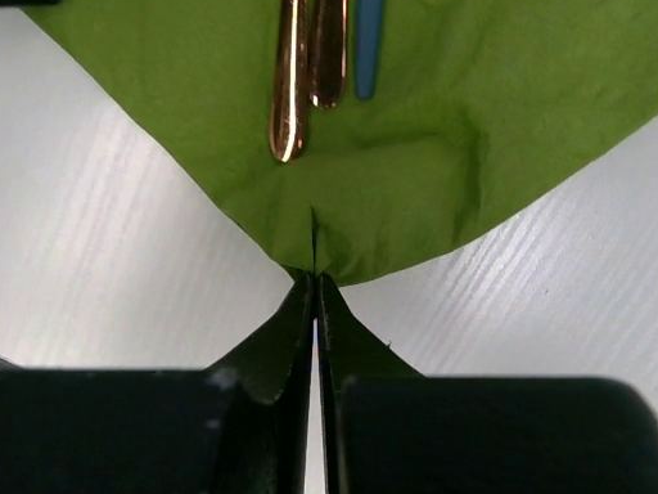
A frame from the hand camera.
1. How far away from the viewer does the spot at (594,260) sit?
around 6.6 inches
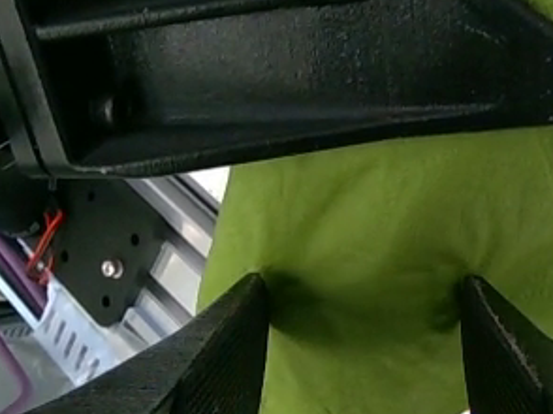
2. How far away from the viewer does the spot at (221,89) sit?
around 4.7 inches
